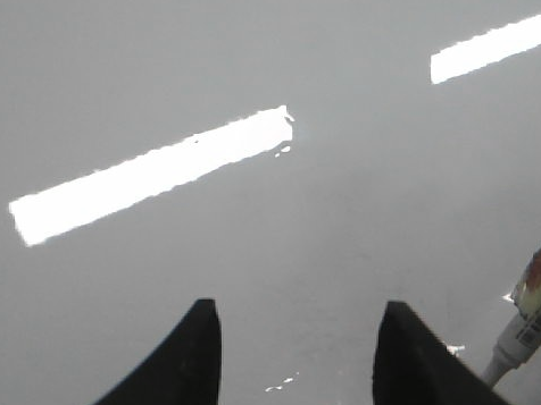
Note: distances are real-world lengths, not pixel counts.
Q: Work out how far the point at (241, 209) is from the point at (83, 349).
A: About 11.9 cm
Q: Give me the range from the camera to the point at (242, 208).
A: About 35.4 cm
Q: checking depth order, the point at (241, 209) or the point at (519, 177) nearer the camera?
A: The point at (241, 209)
